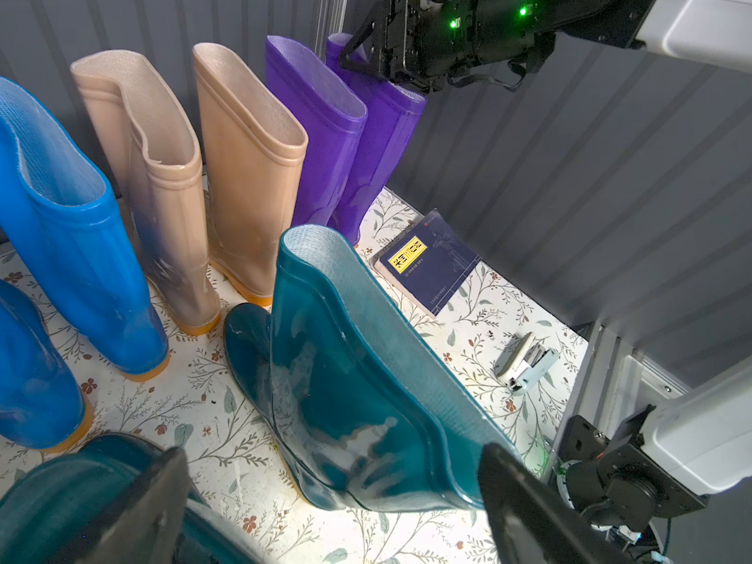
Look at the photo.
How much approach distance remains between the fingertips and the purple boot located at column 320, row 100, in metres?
0.277 m.
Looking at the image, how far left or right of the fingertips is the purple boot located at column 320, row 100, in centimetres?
Left: 1.0 cm.
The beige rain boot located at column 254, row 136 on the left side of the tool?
Yes.
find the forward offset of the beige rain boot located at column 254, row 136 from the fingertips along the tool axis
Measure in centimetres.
22.9 cm.
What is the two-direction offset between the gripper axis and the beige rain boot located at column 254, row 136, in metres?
Left: 0.065 m and up: 0.068 m.
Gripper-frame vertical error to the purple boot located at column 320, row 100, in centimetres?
Up: 9.4 cm.
